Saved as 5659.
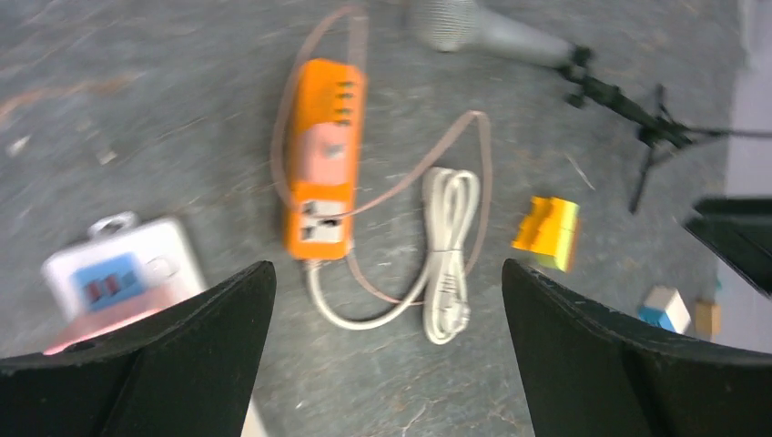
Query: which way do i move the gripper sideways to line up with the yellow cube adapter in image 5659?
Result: Right
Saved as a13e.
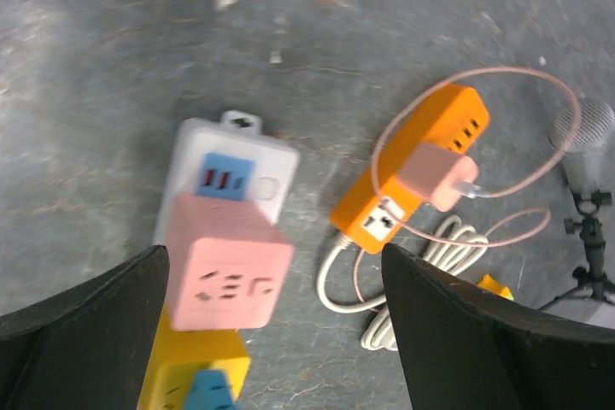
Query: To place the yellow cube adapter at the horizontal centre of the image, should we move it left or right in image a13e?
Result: Right
